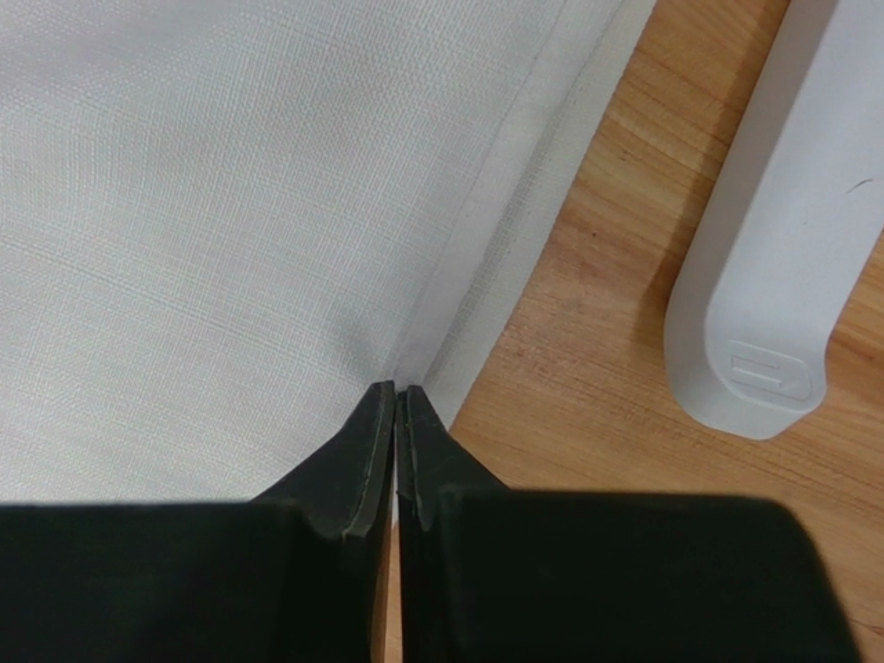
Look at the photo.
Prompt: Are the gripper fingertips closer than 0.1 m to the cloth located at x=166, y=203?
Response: yes

